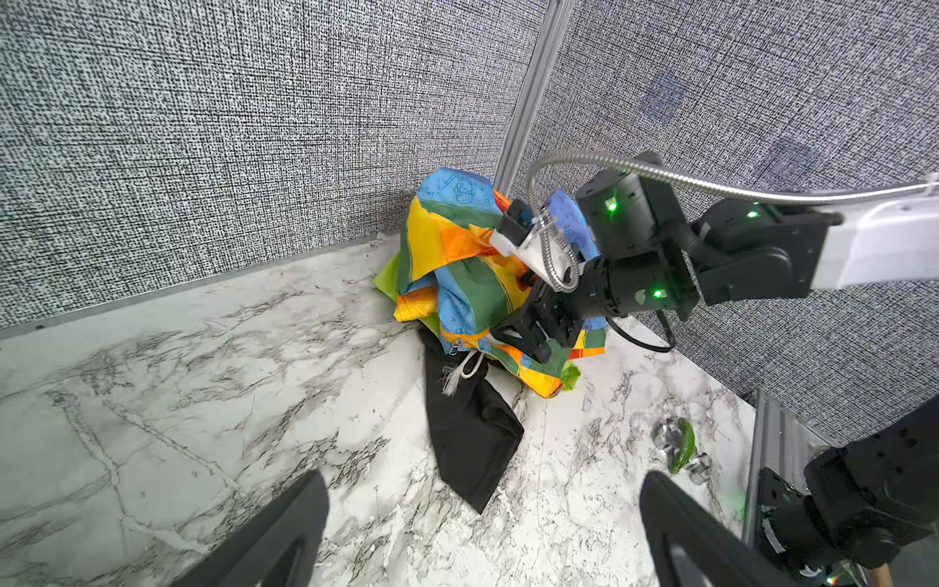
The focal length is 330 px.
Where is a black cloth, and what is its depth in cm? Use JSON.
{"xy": [477, 431], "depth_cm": 40.1}
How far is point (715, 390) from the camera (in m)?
0.60
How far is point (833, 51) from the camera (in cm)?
47.5
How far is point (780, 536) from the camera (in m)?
0.40
